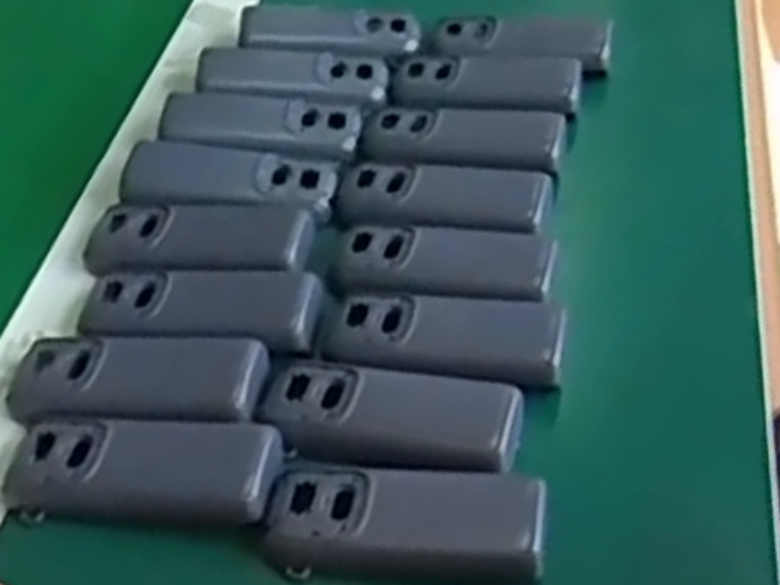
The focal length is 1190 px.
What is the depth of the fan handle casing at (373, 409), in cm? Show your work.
Edge pixels: (259, 406), (519, 436)
Real span ≈ 10.7 cm
Span in pixels = sqrt((519 - 259)^2 + (436 - 406)^2) = 262 px
Depth = focal length * real span / span in pixels = 1190 * 10.7 / 262 = 48.6 cm
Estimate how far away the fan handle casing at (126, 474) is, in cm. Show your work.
Edge pixels: (9, 465), (278, 476)
Real span ≈ 10.6 cm
Span in pixels = sqrt((278 - 9)^2 + (476 - 465)^2) = 269 px
Depth = focal length * real span / span in pixels = 1190 * 10.6 / 269 = 46.9 cm
